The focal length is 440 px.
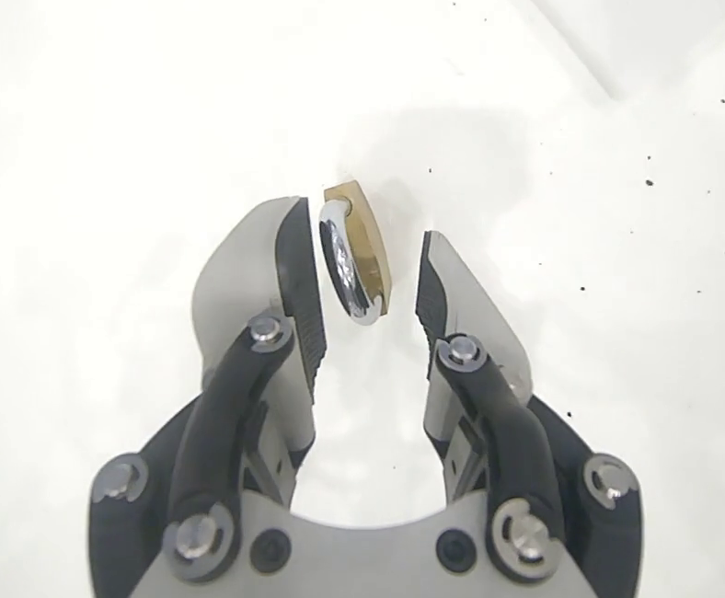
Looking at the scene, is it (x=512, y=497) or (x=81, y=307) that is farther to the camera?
(x=81, y=307)

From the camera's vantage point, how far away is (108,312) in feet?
0.628

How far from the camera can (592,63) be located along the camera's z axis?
0.470 ft

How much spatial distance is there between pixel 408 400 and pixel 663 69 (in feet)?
0.519

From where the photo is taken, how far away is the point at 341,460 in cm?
20.2

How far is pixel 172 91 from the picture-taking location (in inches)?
6.34

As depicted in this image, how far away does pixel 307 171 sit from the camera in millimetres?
165

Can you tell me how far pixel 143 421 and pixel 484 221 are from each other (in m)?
0.173

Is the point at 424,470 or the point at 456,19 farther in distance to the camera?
the point at 424,470

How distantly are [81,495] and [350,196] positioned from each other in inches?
7.81

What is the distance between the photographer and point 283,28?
15.0 centimetres

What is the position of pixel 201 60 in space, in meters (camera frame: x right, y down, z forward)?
(-0.061, -0.089, 0.156)

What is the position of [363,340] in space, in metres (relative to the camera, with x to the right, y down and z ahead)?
(0.001, 0.017, 0.184)

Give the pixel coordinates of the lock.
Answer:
(359, 258)

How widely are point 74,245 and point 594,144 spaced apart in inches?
8.32

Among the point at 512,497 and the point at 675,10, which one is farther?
the point at 675,10

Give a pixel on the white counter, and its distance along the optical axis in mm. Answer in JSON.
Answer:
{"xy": [76, 35], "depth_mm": 158}

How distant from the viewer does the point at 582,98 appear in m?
0.148

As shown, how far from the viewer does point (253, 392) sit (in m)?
0.080
